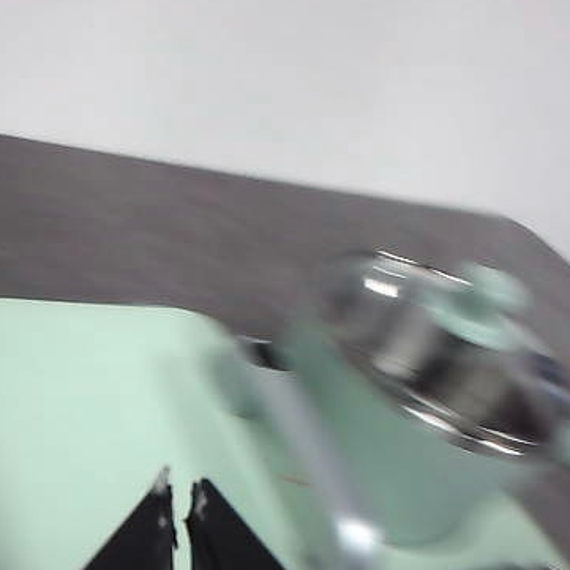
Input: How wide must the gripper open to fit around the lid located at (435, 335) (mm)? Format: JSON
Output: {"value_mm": 144}
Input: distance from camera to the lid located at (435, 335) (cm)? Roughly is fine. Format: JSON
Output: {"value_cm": 38}
